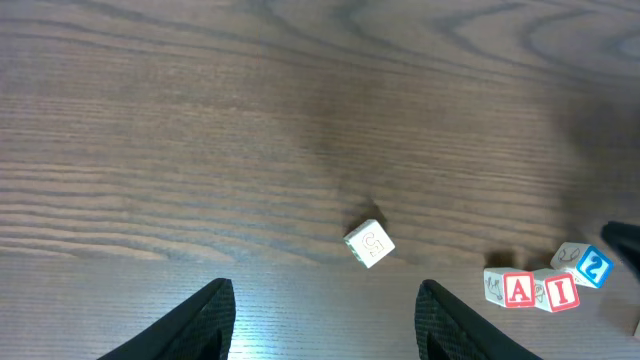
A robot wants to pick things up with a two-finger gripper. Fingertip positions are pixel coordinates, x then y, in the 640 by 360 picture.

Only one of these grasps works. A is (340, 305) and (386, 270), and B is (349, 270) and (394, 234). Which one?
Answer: B

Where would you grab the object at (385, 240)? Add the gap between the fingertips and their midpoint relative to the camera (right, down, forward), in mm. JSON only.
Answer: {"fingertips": [[342, 258], [387, 225]], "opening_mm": 53, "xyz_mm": [40, 57, 302]}

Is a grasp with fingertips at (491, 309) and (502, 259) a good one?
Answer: Yes

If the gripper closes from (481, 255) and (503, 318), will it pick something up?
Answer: Yes

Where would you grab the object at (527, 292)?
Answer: [[489, 261], [511, 311]]

